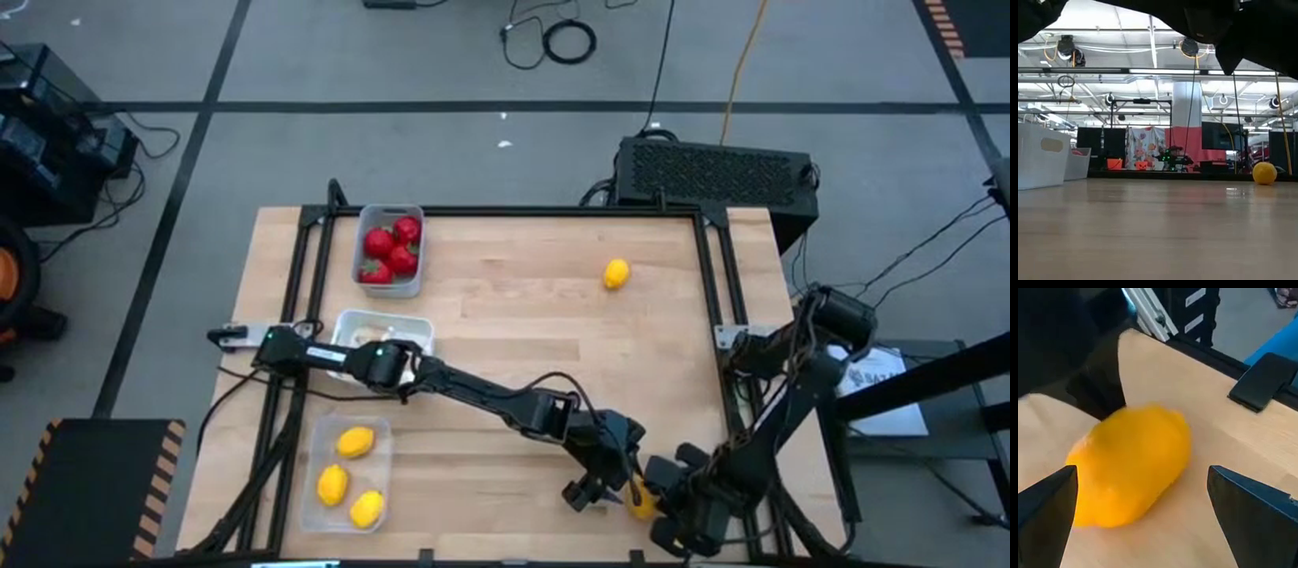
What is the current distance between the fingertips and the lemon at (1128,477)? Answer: 0.4 inches.
